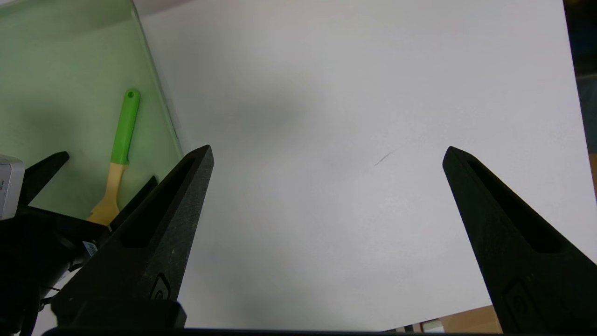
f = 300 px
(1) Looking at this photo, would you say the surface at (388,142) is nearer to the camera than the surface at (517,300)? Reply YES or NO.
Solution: NO
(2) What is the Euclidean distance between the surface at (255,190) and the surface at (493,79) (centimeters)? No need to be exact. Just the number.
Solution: 27
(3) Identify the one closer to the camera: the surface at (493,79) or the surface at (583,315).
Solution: surface at (583,315)
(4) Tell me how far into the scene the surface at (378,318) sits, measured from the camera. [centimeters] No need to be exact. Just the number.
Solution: 34
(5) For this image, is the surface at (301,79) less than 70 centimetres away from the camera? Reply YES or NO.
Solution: YES
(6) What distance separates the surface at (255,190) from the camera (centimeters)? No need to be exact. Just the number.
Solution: 32
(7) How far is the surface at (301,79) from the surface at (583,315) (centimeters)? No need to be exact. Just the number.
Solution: 28
